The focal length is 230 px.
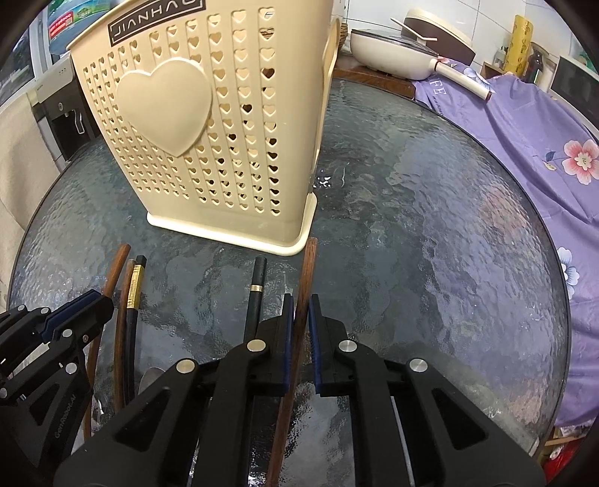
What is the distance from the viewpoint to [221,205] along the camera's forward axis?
12.5cm

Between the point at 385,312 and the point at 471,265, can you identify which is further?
the point at 471,265

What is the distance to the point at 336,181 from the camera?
198 mm

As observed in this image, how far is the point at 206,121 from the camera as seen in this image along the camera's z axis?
3.14 inches

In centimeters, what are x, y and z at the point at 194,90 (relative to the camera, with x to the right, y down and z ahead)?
(-4.0, -5.7, 6.7)

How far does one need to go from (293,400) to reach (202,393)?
57 mm

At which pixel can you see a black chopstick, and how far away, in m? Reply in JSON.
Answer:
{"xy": [257, 288], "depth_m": 0.130}

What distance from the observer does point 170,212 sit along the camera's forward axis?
0.482 feet

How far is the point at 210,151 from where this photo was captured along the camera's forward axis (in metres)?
0.094

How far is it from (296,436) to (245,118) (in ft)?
0.487

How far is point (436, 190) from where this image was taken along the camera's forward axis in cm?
20.4

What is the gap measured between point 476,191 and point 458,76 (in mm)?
485

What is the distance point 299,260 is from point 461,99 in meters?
0.679

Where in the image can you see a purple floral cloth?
(524, 149)

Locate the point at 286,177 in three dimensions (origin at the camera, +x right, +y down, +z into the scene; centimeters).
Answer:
(-0.6, -2.9, 10.0)

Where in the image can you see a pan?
(411, 49)

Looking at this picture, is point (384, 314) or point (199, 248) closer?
point (384, 314)

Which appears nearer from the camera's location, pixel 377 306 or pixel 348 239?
pixel 377 306

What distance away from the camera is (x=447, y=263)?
0.500 ft

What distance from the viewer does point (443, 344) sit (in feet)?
0.383
